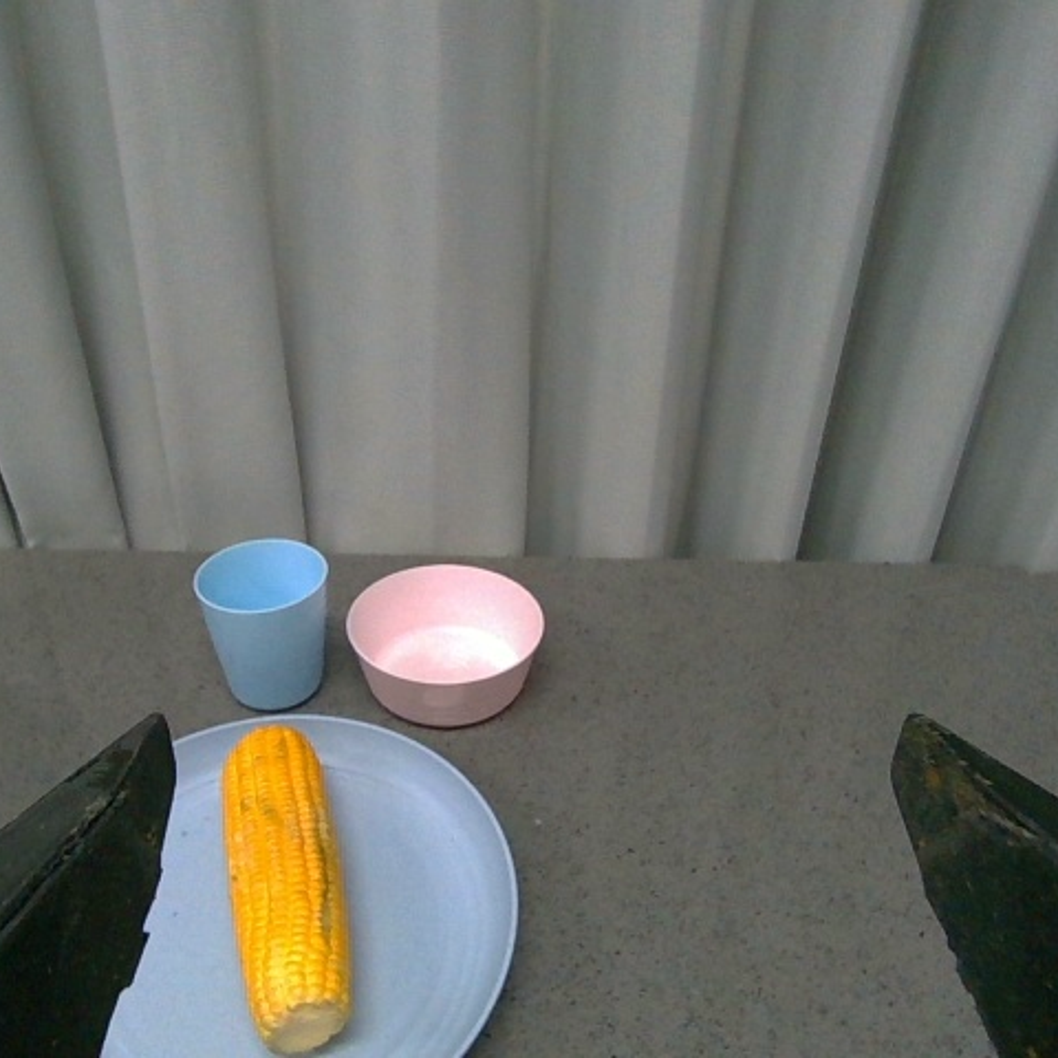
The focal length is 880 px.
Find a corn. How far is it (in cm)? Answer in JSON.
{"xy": [281, 882], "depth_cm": 36.9}
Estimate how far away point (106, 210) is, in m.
0.572
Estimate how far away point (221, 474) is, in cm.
65.0
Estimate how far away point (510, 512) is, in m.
0.678
